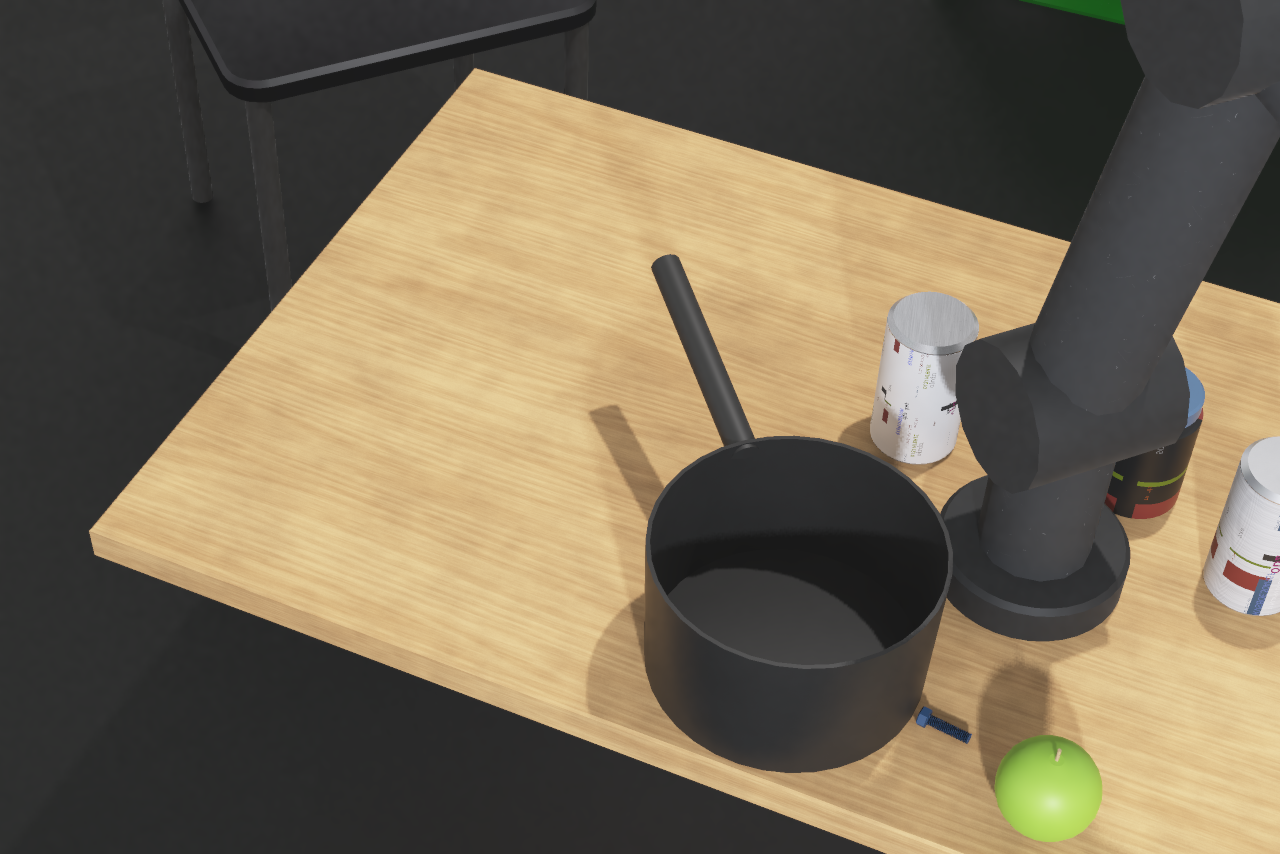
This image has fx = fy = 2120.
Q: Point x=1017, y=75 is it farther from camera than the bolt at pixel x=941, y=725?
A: Yep.
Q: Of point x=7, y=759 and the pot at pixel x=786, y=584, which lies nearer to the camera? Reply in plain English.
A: The pot at pixel x=786, y=584, it seems.
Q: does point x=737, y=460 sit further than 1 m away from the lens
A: Yep.
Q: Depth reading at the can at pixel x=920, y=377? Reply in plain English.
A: 1.52 m, roughly.
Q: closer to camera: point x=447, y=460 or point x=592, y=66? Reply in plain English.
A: Closer: point x=447, y=460
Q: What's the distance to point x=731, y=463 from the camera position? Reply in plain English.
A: Roughly 1.44 m.
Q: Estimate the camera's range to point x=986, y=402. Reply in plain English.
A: Close to 1.38 m.
